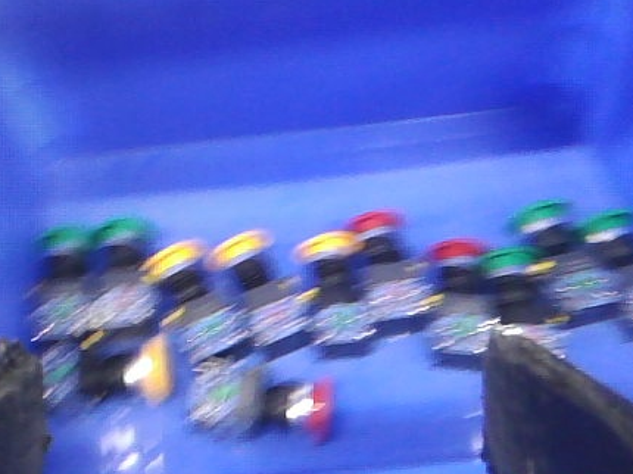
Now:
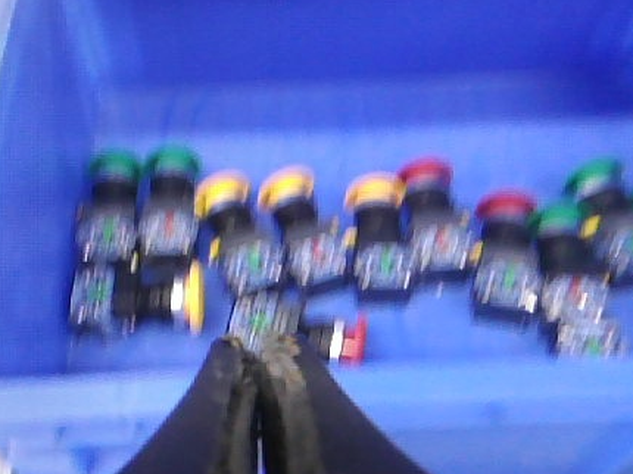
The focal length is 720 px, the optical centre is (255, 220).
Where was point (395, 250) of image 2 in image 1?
[351, 307]
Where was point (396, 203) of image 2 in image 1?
[349, 253]
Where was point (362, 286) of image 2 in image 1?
[320, 341]
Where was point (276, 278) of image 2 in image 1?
[236, 341]
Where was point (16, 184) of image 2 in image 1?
out of view
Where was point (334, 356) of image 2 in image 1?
[299, 424]
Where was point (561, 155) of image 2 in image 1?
[506, 192]
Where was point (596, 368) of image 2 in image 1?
hidden
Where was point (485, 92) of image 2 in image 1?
[428, 132]
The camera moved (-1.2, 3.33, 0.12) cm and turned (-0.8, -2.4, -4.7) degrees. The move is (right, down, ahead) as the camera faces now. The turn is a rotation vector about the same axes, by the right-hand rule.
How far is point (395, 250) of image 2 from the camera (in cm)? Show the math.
Match in image 1: (351, 307)
Lens distortion: small
Without the rotation = (351, 307) rotated by (0.8, 2.4, 4.7) degrees = (375, 306)
Parallax in y = 306 - 250 = 56 px
Pixels from centre = 306 - 220 = 86 px
Depth = (focal length × move down - pixels from centre × move ahead) / parallax = (720 × 3.33 - 86 × 0.12) / 56 = (2397.6 - 10.32) / 56 = 2387.28 / 56 = 42.6 cm
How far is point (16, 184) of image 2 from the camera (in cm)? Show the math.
Match in image 1: out of view, so can't triangulate
Depth by eye ≈ 35.2 cm
